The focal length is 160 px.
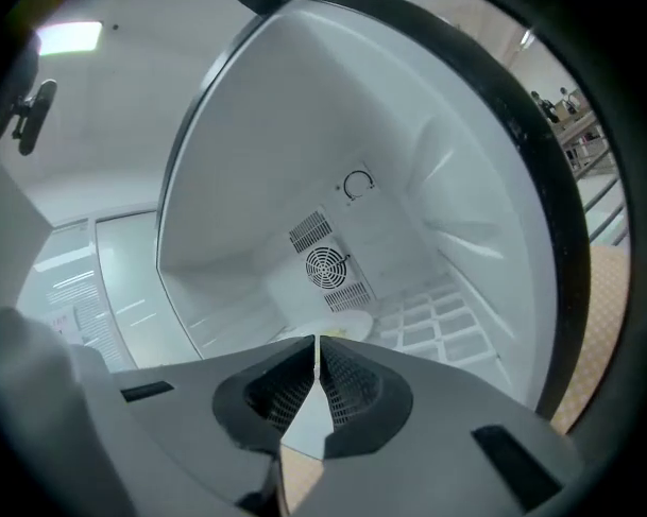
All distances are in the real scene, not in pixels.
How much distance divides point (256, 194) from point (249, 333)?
26.4cm

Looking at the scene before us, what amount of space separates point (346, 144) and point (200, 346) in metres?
0.386

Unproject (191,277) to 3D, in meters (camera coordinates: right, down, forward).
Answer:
(-0.245, 0.035, 0.249)

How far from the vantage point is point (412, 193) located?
148 millimetres

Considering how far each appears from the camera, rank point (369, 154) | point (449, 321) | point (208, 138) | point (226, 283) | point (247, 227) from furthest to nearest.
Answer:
1. point (226, 283)
2. point (247, 227)
3. point (369, 154)
4. point (449, 321)
5. point (208, 138)

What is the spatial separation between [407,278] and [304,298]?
210 mm

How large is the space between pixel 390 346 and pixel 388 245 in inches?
5.94

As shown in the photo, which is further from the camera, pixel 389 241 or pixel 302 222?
pixel 302 222

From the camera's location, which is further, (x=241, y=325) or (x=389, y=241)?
(x=241, y=325)

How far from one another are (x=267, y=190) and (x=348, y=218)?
5.17 inches

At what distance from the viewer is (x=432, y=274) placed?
214 mm

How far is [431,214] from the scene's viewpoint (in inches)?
4.64

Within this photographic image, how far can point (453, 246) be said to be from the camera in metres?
0.100

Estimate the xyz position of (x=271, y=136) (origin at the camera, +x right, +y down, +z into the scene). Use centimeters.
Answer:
(-4.6, -11.1, 12.2)

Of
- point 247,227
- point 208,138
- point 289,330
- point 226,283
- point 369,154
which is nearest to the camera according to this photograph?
point 208,138

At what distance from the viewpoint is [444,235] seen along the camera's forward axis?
0.108m

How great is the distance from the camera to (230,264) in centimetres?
32.3

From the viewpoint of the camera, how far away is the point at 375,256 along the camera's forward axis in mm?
253

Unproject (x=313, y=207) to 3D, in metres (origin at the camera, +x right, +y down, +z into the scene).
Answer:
(-0.017, -0.090, 0.276)

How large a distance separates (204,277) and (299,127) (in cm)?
29.9

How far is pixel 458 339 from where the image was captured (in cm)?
9.3

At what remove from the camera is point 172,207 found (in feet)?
0.415

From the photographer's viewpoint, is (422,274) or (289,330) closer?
(422,274)
